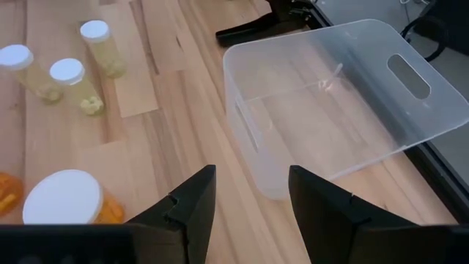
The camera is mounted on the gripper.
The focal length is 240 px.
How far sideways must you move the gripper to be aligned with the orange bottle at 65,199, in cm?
It comes to 12.1 cm to the left.
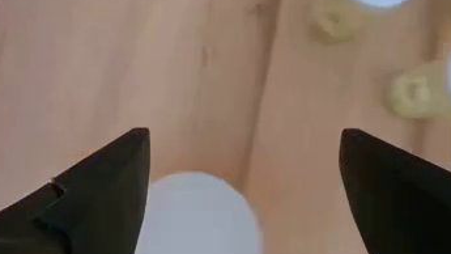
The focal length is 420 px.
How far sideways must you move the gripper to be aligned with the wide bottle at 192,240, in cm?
It comes to 1.7 cm to the left.
